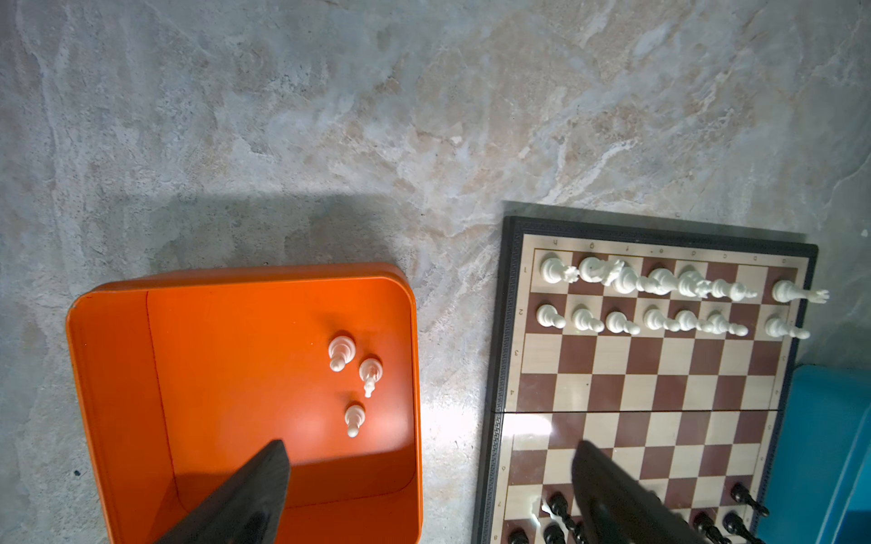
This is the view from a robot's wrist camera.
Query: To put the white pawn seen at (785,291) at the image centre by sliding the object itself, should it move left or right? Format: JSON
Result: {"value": "left"}
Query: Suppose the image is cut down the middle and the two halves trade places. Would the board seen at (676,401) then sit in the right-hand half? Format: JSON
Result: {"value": "no"}
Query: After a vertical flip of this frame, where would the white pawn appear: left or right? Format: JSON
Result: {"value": "right"}
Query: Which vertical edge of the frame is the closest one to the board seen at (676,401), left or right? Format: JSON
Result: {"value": "right"}
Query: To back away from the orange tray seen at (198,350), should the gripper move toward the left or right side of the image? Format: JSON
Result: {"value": "right"}
